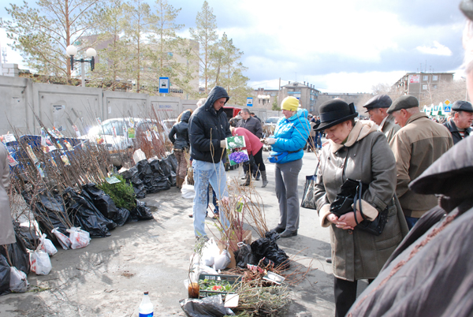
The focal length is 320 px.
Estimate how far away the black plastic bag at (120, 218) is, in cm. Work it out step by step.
Edge pixels: (124, 207), (118, 226)
Real size ≈ 31.9 cm
Size in the image = √((124 − 118)² + (226 − 207)²) = 20 px
Distance = focal length × real size ÷ size in the image = 320 × 31.9 ÷ 20 = 510.4 cm
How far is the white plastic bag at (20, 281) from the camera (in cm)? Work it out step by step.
Edge pixels: (15, 267), (15, 292)
Real size ≈ 25.9 cm
Size in the image = 292 − 267 = 25 px
Distance = focal length × real size ÷ size in the image = 320 × 25.9 ÷ 25 = 331.5 cm
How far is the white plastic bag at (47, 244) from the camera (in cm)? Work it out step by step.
Edge pixels: (42, 234), (55, 253)
Real size ≈ 28.9 cm
Size in the image = √((55 − 42)² + (253 − 234)²) = 23 px
Distance = focal length × real size ÷ size in the image = 320 × 28.9 ÷ 23 = 402.1 cm
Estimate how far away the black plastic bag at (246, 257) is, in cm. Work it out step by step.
Edge pixels: (244, 243), (255, 264)
Real size ≈ 25.5 cm
Size in the image = √((255 − 244)² + (264 − 243)²) = 24 px
Distance = focal length × real size ÷ size in the image = 320 × 25.5 ÷ 24 = 340.0 cm
